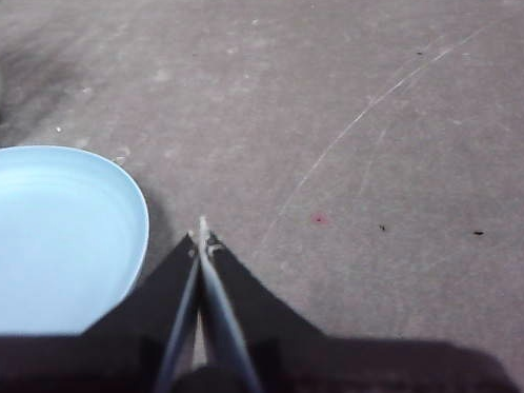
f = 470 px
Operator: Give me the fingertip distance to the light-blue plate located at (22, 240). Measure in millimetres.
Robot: 200 mm
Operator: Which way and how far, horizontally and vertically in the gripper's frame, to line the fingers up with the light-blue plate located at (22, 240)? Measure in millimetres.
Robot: left by 111 mm, down by 86 mm
